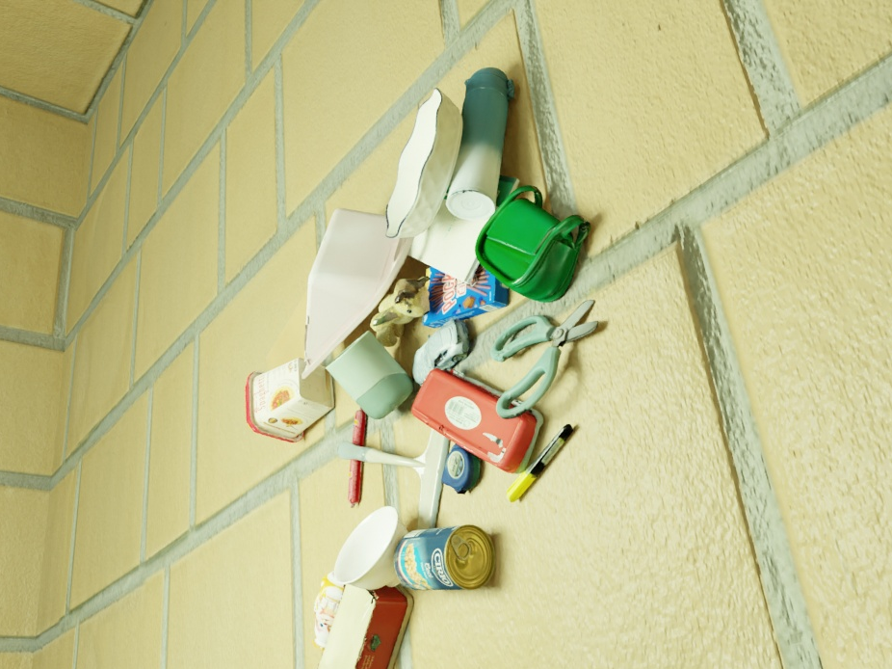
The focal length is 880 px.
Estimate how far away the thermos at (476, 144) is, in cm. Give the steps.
Edges: (493, 67), (468, 220)
Physical size across the line of sight ~ 20.6 cm
Size in pixels = sqrt((493 - 468)**2 + (220 - 67)**2) = 155 px
Depth = focal length * physical size / size in pixels = 880 * 20.6 / 155 = 117.0 cm
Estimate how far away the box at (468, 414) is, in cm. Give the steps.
Edges: (416, 394), (532, 451)
Physical size across the line of sight ~ 16.1 cm
Size in pixels = sqrt((532 - 416)**2 + (451 - 394)**2) = 129 px
Depth = focal length * physical size / size in pixels = 880 * 16.1 / 129 = 109.8 cm
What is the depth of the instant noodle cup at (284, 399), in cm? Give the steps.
Edges: (245, 399), (334, 399)
Physical size across the line of sight ~ 14.7 cm
Size in pixels = 334 - 245 = 89 px
Depth = focal length * physical size / size in pixels = 880 * 14.7 / 89 = 145.3 cm
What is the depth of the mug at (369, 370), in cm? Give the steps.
Edges: (345, 348), (398, 408)
Physical size across the line of sight ~ 11.4 cm
Size in pixels = sqrt((398 - 345)**2 + (408 - 348)**2) = 80 px
Depth = focal length * physical size / size in pixels = 880 * 11.4 / 80 = 125.4 cm
